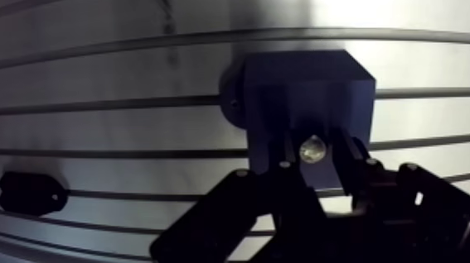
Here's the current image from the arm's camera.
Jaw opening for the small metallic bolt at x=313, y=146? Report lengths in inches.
Looks like 0.6 in.
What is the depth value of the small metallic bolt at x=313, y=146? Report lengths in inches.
I'd estimate 6.9 in.
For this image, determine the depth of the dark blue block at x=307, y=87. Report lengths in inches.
I'd say 6.8 in.
